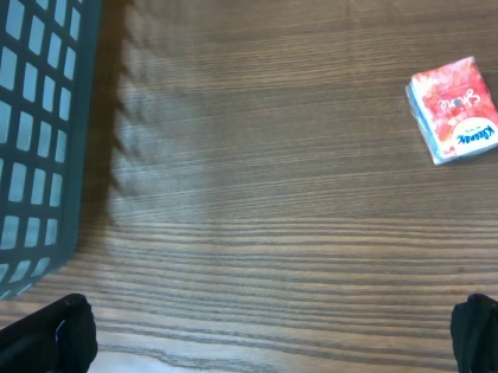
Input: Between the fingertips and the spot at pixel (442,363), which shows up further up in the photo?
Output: The fingertips are further up in the photo.
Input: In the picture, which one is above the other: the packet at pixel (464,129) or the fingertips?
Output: The packet at pixel (464,129) appears above the fingertips in the picture.
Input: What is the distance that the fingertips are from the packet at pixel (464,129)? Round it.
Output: Looks like 26 cm.
